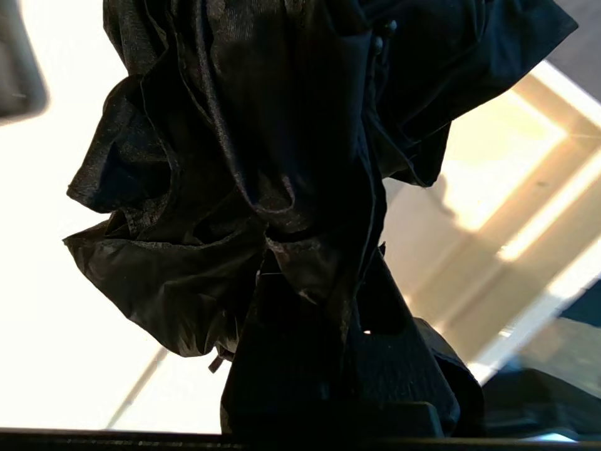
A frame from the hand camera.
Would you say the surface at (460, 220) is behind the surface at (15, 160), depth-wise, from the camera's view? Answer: Yes
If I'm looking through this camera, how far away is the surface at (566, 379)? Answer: 0.729 metres
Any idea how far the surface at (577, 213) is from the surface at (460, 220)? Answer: 0.102 metres
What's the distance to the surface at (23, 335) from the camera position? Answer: 0.325 metres
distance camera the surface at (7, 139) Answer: 0.284 metres
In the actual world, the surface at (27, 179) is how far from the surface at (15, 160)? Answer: 0.016 metres
